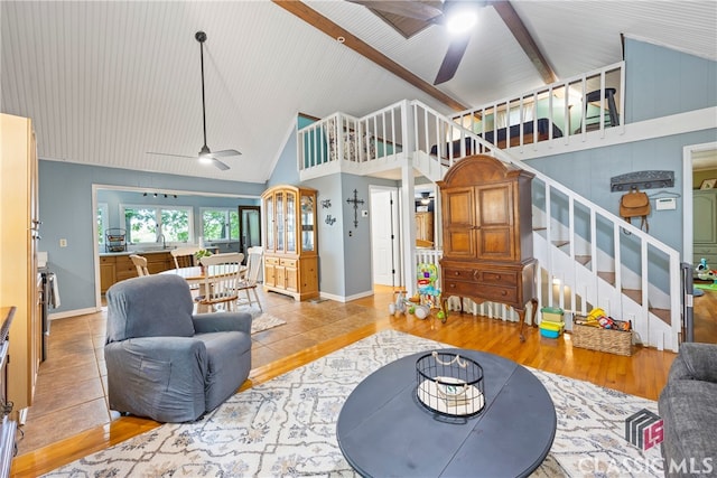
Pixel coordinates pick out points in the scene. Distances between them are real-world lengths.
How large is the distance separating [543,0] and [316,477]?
190 inches

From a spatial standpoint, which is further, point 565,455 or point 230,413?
point 230,413

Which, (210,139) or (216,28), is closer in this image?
(216,28)

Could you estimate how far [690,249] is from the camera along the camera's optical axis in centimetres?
319

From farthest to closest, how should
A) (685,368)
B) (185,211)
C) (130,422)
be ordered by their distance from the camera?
(185,211) → (130,422) → (685,368)

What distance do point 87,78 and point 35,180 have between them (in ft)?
7.57

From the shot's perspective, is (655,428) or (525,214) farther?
(525,214)

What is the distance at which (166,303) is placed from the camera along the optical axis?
2.32m

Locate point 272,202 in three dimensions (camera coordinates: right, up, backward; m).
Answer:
(-1.73, 0.75, -5.98)

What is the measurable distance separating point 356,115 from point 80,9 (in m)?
4.47

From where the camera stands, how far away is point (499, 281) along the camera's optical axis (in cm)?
333

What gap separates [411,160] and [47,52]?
476 centimetres

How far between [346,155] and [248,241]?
16.9ft

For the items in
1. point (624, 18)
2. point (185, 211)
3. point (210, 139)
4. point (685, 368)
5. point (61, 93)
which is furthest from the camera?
point (185, 211)

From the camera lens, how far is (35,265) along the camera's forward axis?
7.99 ft

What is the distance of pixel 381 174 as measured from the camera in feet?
17.8

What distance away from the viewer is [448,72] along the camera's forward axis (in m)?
2.55

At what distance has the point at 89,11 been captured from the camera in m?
3.37

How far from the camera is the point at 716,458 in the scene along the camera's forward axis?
101cm

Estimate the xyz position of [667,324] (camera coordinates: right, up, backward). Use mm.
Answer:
(2955, -815, -2838)

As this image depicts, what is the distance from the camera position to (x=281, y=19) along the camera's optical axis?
4.19 m

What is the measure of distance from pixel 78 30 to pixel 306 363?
182 inches

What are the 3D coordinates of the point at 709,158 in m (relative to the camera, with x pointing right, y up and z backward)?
(5.80, 1.33, -4.89)
